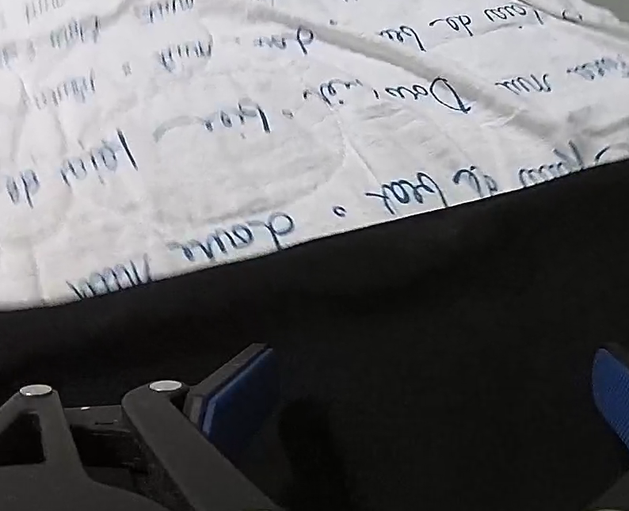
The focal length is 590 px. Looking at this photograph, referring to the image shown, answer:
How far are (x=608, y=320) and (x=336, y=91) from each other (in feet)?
0.532

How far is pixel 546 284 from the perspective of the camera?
194mm

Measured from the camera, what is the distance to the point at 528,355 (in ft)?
0.580

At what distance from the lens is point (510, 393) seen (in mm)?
168

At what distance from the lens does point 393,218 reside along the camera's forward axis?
222mm

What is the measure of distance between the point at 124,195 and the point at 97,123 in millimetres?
55

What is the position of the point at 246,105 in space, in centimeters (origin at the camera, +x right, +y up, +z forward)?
(-3.3, 6.8, 26.9)

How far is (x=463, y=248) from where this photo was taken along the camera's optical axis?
0.661ft

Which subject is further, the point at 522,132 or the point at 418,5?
the point at 418,5

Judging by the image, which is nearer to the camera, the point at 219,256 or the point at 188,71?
the point at 219,256

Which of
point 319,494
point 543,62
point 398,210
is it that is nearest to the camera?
point 319,494

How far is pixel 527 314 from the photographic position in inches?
7.34

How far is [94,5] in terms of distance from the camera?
13.54 inches

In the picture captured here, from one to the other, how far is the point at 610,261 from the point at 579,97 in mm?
111

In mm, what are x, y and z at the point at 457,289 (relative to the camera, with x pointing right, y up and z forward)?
(47, -11, 192)

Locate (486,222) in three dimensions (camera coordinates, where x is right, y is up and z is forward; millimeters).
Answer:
(63, 12, 210)

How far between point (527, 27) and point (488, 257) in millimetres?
185

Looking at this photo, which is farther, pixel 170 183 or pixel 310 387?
pixel 170 183

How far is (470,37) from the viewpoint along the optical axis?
1.000 feet

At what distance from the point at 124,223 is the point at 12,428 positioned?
0.466ft

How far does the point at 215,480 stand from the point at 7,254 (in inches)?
7.00

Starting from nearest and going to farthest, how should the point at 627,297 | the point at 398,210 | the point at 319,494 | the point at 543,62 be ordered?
1. the point at 319,494
2. the point at 627,297
3. the point at 398,210
4. the point at 543,62

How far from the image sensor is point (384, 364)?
17.7 cm
